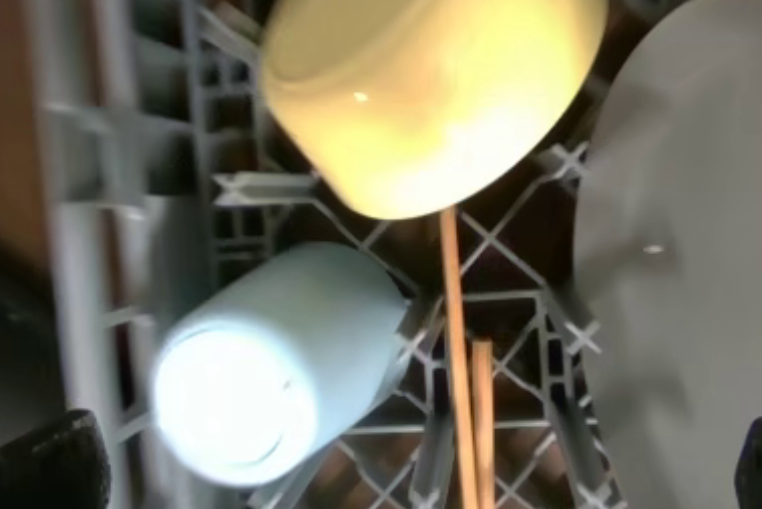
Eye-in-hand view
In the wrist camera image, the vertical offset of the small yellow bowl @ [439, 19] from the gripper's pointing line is 4.5 centimetres up.
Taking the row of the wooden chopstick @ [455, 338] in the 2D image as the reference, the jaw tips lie below it.
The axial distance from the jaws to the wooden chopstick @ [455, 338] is 14.9 centimetres.
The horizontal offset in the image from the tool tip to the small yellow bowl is 0.7 centimetres to the right.
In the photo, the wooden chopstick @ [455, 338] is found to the right of the gripper.
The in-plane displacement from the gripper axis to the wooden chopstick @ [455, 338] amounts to 1.7 centimetres to the right and 8.8 centimetres down.
